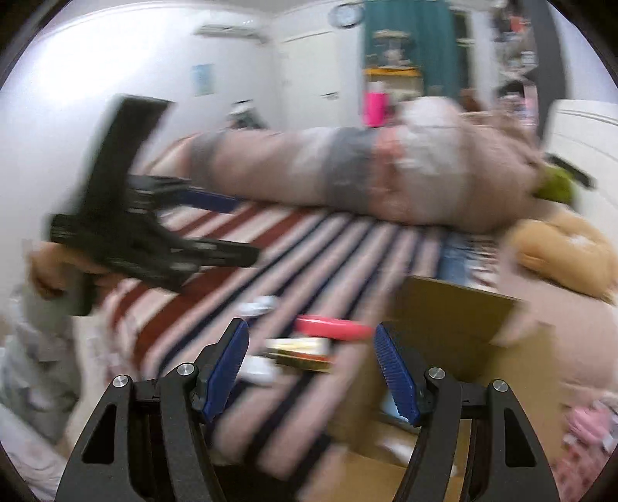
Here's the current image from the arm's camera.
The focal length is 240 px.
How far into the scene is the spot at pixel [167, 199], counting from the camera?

approx. 20.1 centimeters

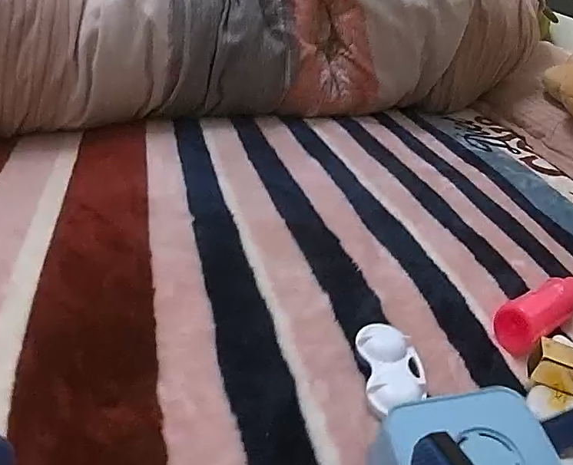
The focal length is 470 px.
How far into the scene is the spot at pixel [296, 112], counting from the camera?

approx. 60.4 centimeters

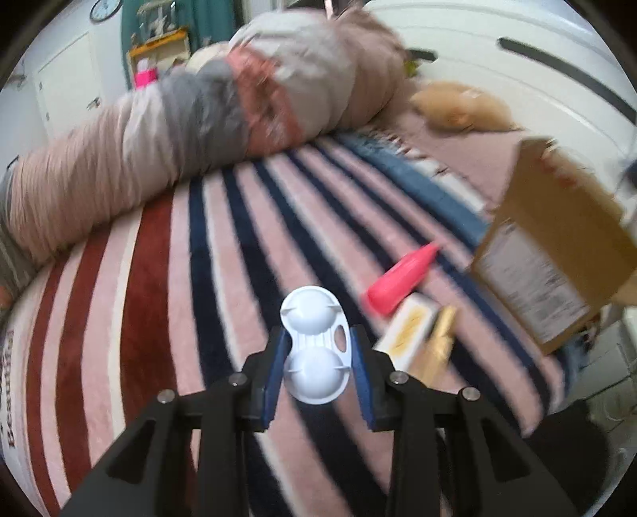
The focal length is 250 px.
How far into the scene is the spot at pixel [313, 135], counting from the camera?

approx. 51.4 centimeters

